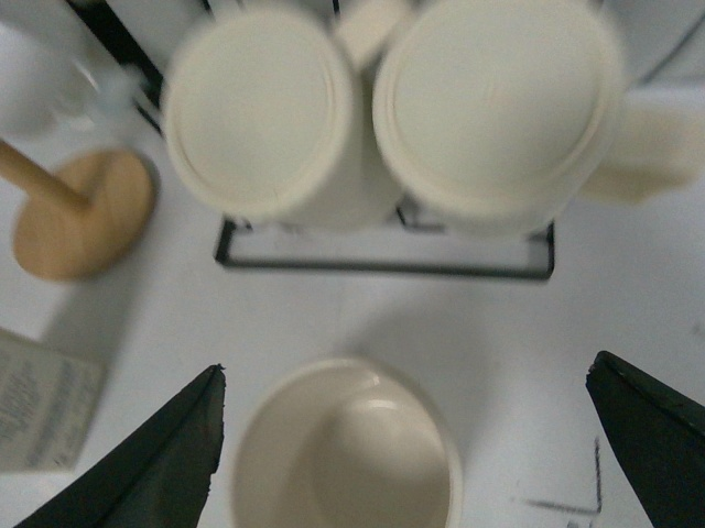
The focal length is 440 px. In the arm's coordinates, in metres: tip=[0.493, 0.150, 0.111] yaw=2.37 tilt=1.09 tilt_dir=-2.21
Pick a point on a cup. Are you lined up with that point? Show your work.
Cup: pixel (346, 448)
Spot straight below the gripper: (436, 461)
Gap right in the image: about -0.049 m
Gap up in the image: about 0.008 m
Image right, in the arm's axes = (cos(yaw), sin(yaw)) = (cos(2.37), sin(2.37)) = (-0.717, 0.697)
Image up, in the arm's axes = (-sin(yaw), cos(yaw)) = (-0.697, -0.717)
Move = gap right * image right + gap up * image up = -0.049 * (-0.717, 0.697) + 0.008 * (-0.697, -0.717) = (0.030, -0.040) m
New position = tip + move = (0.493, 0.150) + (0.030, -0.040) = (0.523, 0.110) m
Length of the move = sqrt(0.030^2 + (-0.040)^2) = 0.050 m
Lined up (within 0.02 m)? 0.050 >= 0.02, so no
